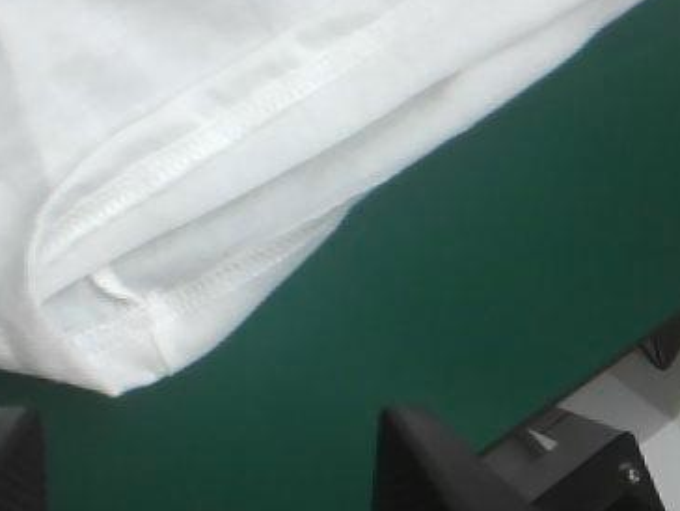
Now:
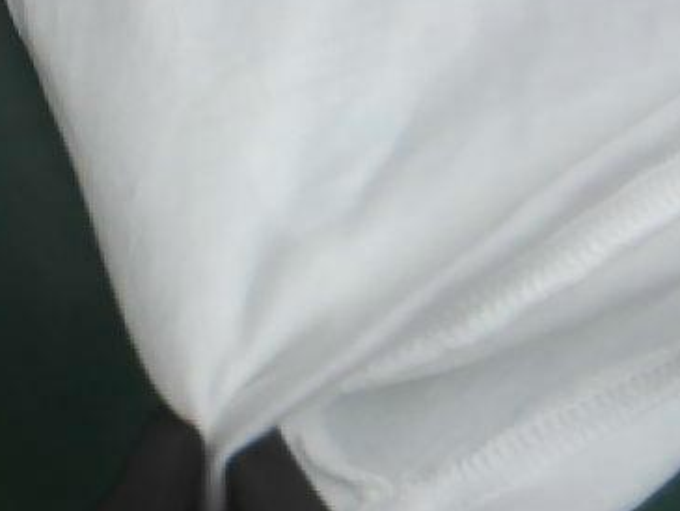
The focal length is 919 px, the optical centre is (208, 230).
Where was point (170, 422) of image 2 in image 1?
on the gripper
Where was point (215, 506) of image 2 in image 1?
on the gripper
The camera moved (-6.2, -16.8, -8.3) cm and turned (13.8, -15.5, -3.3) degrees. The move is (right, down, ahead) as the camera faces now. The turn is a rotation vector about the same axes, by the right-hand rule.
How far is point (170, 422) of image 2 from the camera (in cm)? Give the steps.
Same point in image 1: it moves with the camera, so can't triangulate
Estimated depth ≈ 11.0 cm
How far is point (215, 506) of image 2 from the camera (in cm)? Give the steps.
Same point in image 1: it moves with the camera, so can't triangulate
Estimated depth ≈ 10.6 cm
